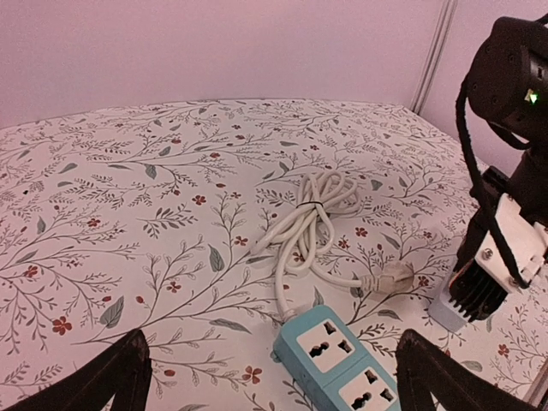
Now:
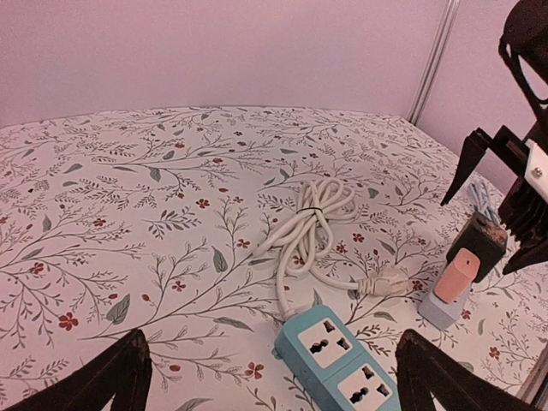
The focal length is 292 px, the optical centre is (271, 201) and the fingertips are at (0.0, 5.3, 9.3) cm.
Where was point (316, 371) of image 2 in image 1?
[316, 376]
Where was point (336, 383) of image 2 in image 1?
[338, 388]
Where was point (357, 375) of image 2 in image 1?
[360, 380]
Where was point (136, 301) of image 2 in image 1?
[130, 304]
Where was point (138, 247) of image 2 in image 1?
[132, 247]
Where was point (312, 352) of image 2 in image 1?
[312, 356]
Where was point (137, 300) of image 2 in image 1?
[131, 302]
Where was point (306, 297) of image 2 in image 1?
[306, 296]
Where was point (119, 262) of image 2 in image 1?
[113, 263]
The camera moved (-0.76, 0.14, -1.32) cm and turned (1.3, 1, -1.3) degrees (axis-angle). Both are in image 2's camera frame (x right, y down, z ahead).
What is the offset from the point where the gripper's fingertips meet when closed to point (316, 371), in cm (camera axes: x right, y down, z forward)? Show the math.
Match in image 1: (316, 376)
Lens distortion: large, but it mostly cancels out here
Corrected for the turn = (316, 376) rotated by (-1.3, -1, 1.3) degrees = (307, 386)
Shift in y = 386 - 371 = 15 px
Pixels from centre = 386 - 201 = 185 px
Depth = (focal length * move down - pixels from centre * move ahead) / shift = (292 * 0.14 - 185 * (-1.32)) / 15 = (40.88 - (-244.2)) / 15 = 285.08 / 15 = 19.0 cm
Right of the camera ≈ 3.3 cm
Down from the camera ≈ 12.6 cm
Offset = (right, down, depth) - fingertips = (3.3, 12.6, 19.0) - (0.0, 5.3, 9.3) = (3.3, 7.3, 9.7) cm
Between the fingers? no
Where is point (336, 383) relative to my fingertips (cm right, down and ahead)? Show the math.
Match in image 1: (338, 388)
Lens distortion: too large to triangulate
Depth by eye ≈ 17.7 cm
Right of the camera ≈ 4.6 cm
Down from the camera ≈ 13.0 cm
Offset = (right, down, depth) - fingertips = (4.6, 13.0, 17.7) - (0.0, 5.3, 9.3) = (4.6, 7.7, 8.4) cm
Between the fingers? no
